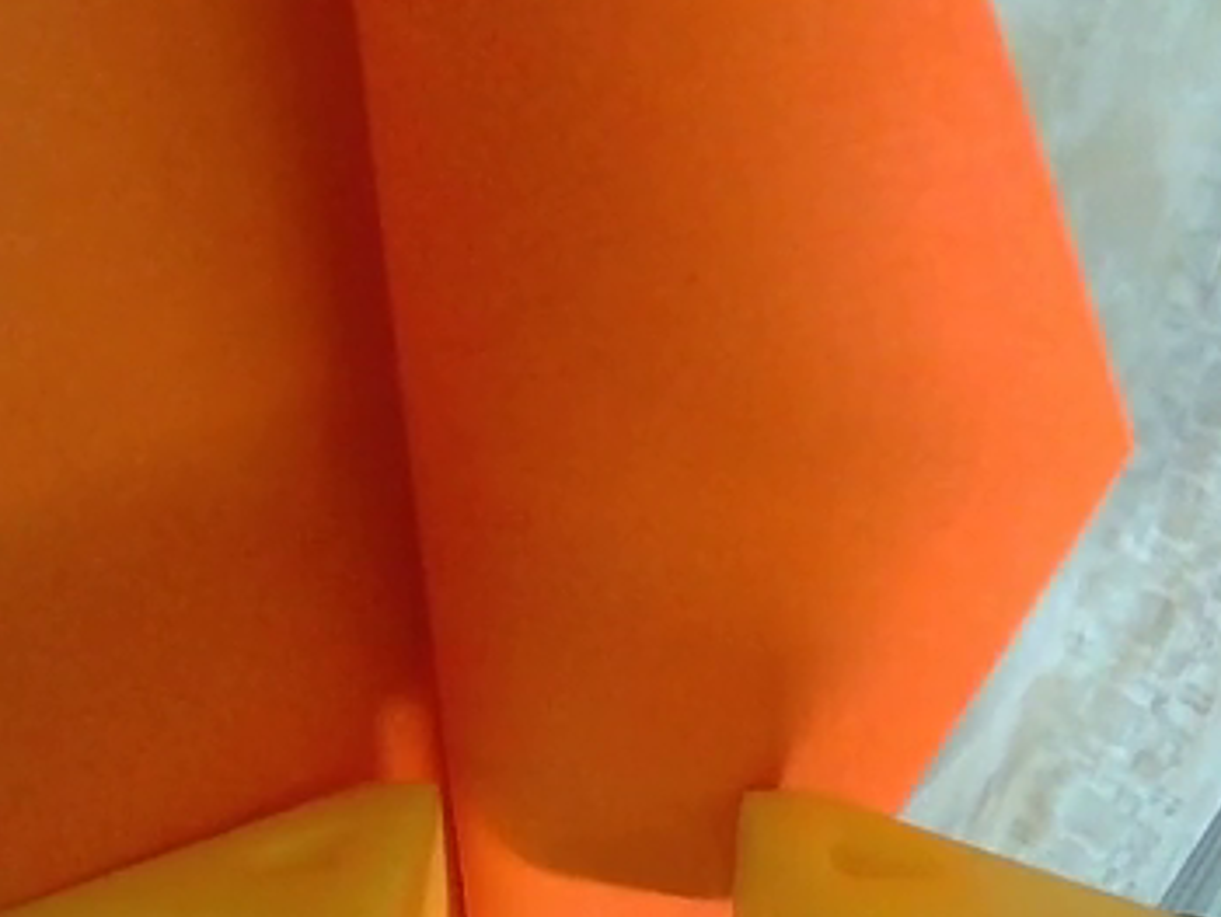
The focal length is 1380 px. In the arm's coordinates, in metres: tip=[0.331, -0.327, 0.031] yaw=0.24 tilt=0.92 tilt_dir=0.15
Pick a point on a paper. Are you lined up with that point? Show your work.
Paper: at (640, 200)
Where the gripper would land if lowered straight down: (573, 838)
Error right in the image ≈ 0.009 m
Error up in the image ≈ 0.043 m
Image right, in the arm's axes = (cos(yaw), sin(yaw)) = (cos(0.24), sin(0.24)) = (0.971, 0.238)
Image up, in the arm's axes = (-sin(yaw), cos(yaw)) = (-0.238, 0.971)
Move = error right × image right + error up × image up = 0.009 × (0.971, 0.238) + 0.043 × (-0.238, 0.971) = (-0.001, 0.044) m
Goal = tip + move = (0.331, -0.327) + (-0.001, 0.044) = (0.330, -0.283) m
Length of the move = √((-0.001)² + 0.044²) = 0.044 m
Lined up (within 0.02 m)? 0.044 ≥ 0.02, so no
